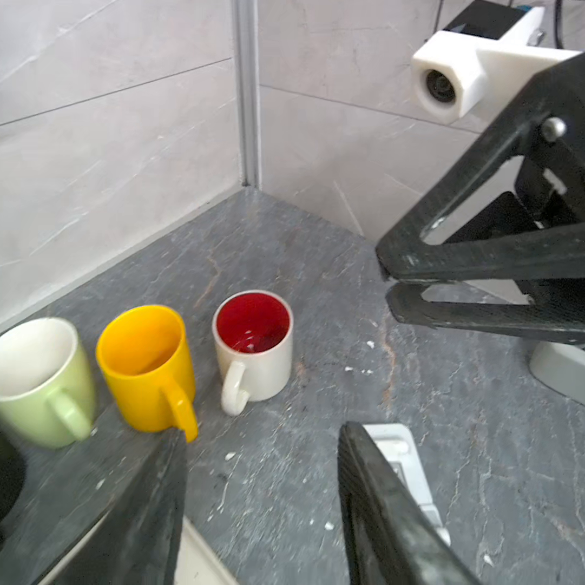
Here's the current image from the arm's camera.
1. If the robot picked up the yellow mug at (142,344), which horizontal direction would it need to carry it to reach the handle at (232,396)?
right
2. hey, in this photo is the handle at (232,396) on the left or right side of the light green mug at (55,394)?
right
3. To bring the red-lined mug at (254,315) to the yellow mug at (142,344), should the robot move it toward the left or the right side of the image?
left
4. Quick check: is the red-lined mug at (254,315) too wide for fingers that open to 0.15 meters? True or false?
False
